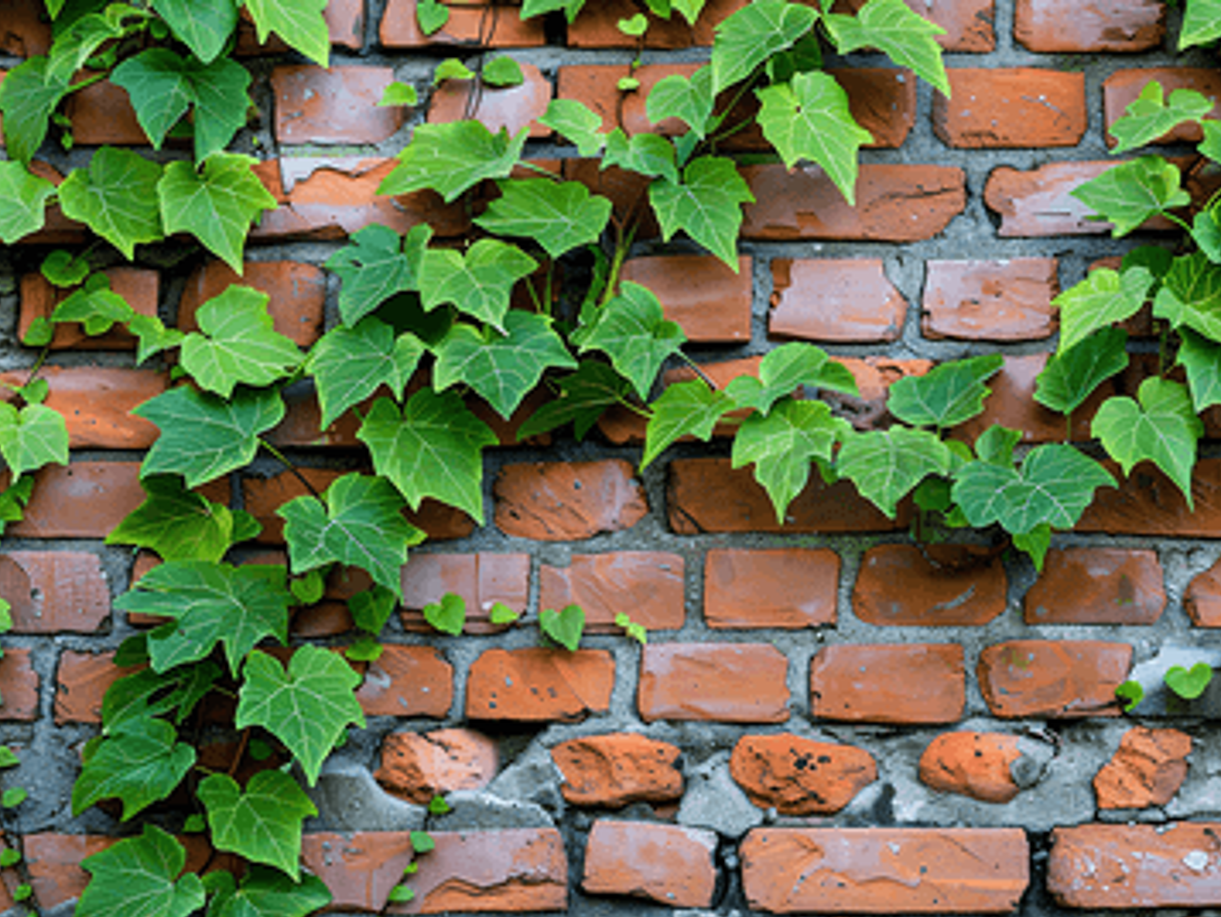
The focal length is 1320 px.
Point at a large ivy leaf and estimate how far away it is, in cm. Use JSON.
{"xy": [210, 610], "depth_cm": 91.9}
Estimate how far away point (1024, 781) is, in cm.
95.1
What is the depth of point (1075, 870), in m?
0.941
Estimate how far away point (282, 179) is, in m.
0.982
